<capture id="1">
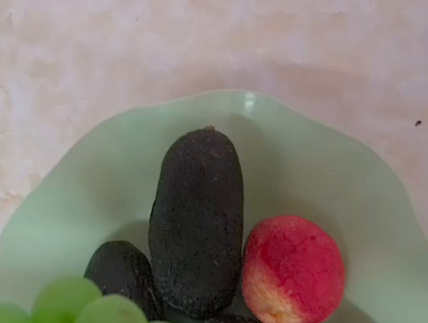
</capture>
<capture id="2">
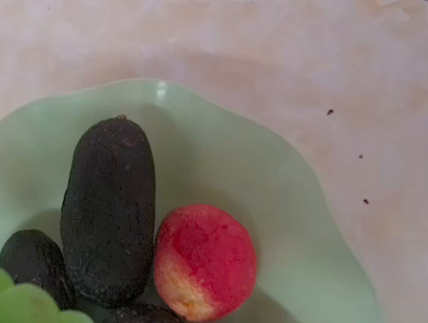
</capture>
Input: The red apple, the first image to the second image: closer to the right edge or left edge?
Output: left edge
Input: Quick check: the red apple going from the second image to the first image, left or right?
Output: right
